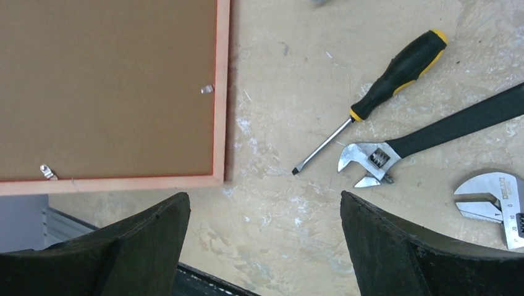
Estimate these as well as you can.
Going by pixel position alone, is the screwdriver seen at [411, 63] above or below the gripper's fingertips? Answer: above
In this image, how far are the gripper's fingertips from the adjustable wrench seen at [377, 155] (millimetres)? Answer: 172 millimeters
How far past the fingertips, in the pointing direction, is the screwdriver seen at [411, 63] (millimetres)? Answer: 135 millimeters
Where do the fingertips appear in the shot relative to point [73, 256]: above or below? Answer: above
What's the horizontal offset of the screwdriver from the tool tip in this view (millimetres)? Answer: right by 130 millimeters
